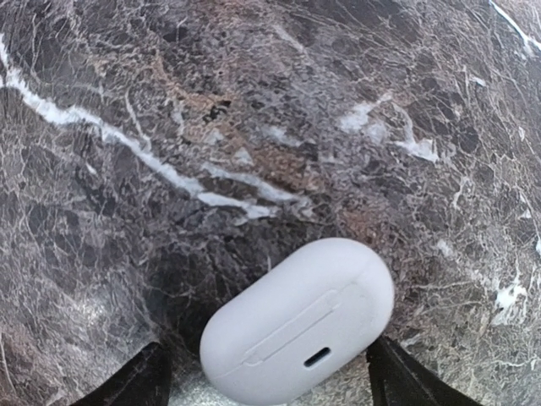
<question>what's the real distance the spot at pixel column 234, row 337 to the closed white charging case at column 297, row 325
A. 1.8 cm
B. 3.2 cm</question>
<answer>A.</answer>
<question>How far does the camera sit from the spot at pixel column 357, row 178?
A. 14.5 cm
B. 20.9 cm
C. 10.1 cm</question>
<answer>C.</answer>
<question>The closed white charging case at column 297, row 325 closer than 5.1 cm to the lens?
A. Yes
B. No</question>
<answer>B.</answer>
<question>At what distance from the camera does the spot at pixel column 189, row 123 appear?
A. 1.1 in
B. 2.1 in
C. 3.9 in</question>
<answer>C.</answer>
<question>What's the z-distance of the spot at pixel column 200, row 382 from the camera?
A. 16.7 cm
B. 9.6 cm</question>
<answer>B.</answer>
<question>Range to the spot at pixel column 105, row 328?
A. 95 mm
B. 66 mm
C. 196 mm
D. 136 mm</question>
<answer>A.</answer>
